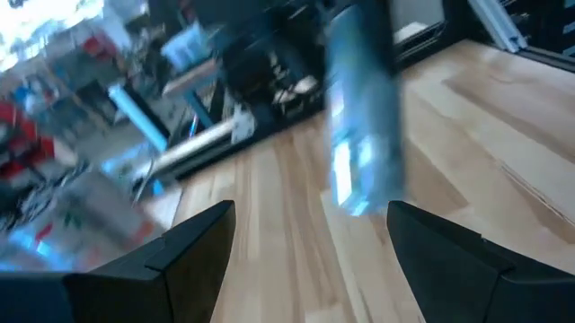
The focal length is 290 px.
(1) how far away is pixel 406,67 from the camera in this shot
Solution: Around 20.0 in
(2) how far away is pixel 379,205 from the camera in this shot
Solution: Around 7.1 in
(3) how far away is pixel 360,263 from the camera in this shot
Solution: Around 10.8 in
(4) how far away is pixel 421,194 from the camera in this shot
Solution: Around 11.8 in
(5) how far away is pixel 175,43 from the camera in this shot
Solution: Around 65.0 in
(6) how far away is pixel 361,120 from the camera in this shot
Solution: Around 7.4 in
